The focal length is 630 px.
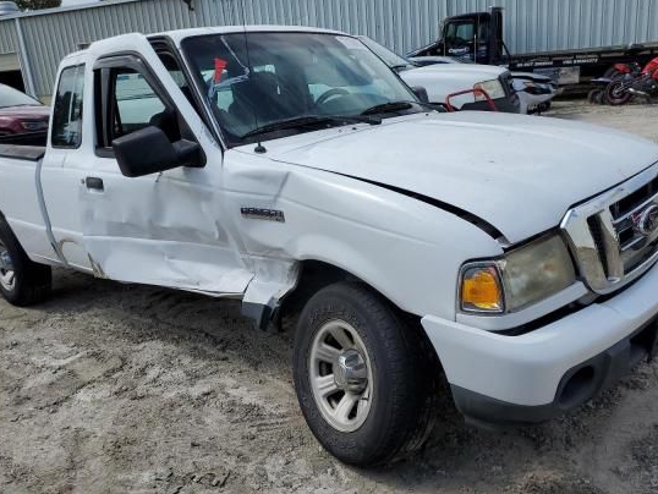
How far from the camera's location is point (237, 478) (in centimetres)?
274

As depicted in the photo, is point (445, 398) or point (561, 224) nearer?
point (561, 224)

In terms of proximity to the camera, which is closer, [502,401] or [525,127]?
[502,401]

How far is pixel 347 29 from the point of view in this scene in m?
20.0

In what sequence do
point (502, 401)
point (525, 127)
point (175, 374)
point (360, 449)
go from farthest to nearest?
point (175, 374) → point (525, 127) → point (360, 449) → point (502, 401)

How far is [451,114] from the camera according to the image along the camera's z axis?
11.8 feet

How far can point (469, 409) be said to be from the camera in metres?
2.21

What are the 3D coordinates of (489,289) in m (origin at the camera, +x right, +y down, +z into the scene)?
(0.53, 0.14, 2.11)

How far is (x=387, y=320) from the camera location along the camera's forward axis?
2383 millimetres

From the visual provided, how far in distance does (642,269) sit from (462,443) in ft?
3.53

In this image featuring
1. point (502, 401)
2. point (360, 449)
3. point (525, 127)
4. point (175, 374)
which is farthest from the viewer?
point (175, 374)

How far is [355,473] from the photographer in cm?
270

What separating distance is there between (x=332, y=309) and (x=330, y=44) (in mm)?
2016

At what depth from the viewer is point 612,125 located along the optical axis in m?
12.0

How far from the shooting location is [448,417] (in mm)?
3039

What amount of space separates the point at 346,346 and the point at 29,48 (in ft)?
82.3

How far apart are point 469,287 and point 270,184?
40.1 inches

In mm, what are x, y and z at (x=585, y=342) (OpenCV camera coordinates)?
(854, 320, 2117)

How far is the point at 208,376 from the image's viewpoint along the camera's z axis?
3.65m

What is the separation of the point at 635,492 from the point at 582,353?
773mm

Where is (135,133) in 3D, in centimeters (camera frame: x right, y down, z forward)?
(-86, -50, 279)

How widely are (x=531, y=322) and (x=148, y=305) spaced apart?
11.1 ft

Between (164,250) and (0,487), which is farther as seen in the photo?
(164,250)
